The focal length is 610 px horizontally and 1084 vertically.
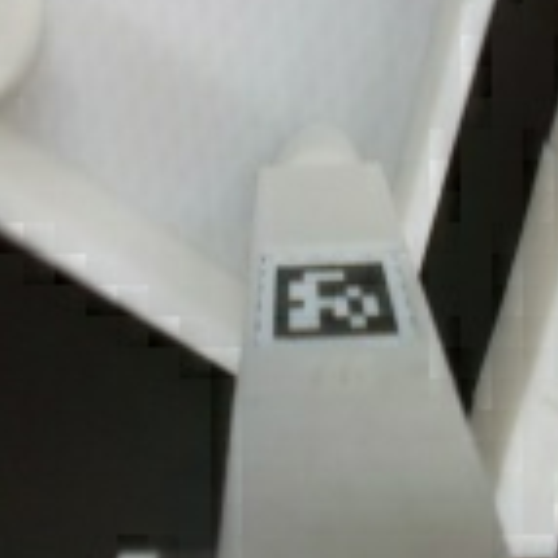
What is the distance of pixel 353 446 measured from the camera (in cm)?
7.7

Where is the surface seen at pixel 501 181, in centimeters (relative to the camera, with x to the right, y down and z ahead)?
(6.7, -1.7, 18.3)

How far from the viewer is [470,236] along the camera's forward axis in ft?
0.610

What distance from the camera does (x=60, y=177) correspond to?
0.604 feet

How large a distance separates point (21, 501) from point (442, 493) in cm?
17.4

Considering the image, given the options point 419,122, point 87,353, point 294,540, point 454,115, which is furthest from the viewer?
point 87,353

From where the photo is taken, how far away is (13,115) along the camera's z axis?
185mm

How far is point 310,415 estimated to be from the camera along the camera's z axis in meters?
0.082

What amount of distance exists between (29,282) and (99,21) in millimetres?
52

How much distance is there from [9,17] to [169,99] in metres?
0.043

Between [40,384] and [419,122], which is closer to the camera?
[419,122]

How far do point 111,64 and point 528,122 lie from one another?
123 millimetres

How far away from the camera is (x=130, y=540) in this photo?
0.209 metres

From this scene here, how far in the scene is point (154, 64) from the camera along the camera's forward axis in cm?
18.1

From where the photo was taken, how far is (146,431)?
20.2cm

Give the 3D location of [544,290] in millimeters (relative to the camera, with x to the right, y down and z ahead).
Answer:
(72, 2, 163)

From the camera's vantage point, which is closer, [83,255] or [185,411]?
[83,255]

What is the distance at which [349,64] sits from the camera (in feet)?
0.582

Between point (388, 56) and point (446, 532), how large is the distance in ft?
0.399

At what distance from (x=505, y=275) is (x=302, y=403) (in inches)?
4.87

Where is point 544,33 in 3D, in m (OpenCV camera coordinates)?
(0.077, -0.040, 0.175)

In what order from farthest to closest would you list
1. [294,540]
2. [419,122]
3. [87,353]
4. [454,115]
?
[87,353] > [419,122] > [454,115] > [294,540]
